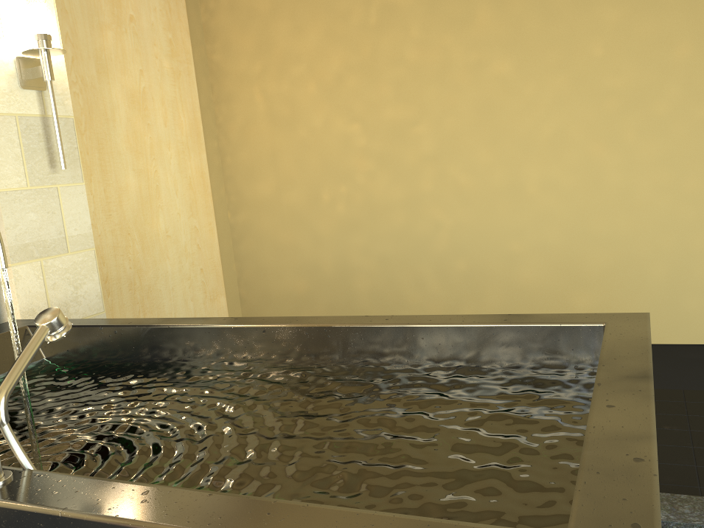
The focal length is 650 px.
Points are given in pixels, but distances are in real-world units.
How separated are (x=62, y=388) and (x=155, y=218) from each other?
2242 mm

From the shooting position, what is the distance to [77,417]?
160cm

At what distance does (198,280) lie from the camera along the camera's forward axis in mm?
4342

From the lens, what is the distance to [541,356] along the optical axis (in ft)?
5.13

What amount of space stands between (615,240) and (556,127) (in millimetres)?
720

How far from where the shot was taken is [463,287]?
4095 mm

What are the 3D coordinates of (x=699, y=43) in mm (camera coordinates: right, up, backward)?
(1795, 1138, -3364)

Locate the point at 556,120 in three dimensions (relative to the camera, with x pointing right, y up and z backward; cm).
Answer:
(116, 82, -371)

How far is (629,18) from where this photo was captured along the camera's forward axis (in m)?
3.47

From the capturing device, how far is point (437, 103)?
396cm

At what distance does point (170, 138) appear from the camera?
414cm

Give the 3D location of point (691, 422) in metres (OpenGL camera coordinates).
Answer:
(1.37, -0.64, -2.65)

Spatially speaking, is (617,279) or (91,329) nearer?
(91,329)

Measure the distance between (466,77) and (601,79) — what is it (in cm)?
75

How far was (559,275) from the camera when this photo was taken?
3.85 m

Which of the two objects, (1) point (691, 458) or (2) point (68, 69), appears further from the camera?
(2) point (68, 69)

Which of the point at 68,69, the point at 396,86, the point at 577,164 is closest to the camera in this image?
the point at 68,69

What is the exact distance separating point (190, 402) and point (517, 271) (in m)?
2.73

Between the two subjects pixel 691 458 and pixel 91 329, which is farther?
pixel 691 458

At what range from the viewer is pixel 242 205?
4640 millimetres

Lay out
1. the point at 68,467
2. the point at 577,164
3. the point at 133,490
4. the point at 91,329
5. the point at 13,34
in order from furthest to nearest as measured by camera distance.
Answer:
1. the point at 577,164
2. the point at 13,34
3. the point at 91,329
4. the point at 68,467
5. the point at 133,490

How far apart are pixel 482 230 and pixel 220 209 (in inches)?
72.7

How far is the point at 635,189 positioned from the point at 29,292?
310 centimetres
